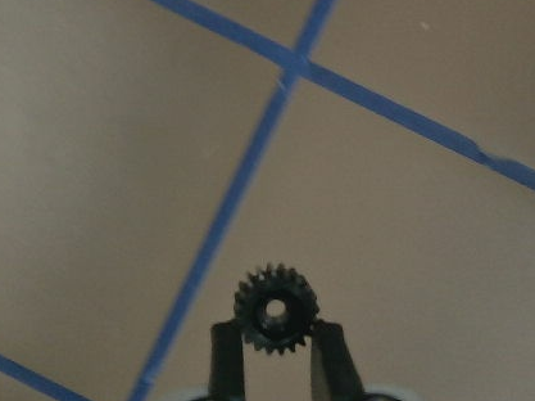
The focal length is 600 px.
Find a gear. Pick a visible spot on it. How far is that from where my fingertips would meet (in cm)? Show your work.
Where the fingertips would meet: at (276, 360), depth ≈ 16.0 cm
Gear: at (276, 302), depth ≈ 18.1 cm
Ahead = object depth - fingertip depth = 18.1 - 16.0 = 2.1 cm
Right of the fingertips ≈ 0.2 cm
Down from the fingertips ≈ -1.0 cm
Distance = sqrt(ahead^2 + right^2 + down^2) = sqrt(2.1^2 + 0.2^2 + (-1.0)^2) = 2.3 cm
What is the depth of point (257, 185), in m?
0.338
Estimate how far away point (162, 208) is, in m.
0.345
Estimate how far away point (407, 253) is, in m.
0.335
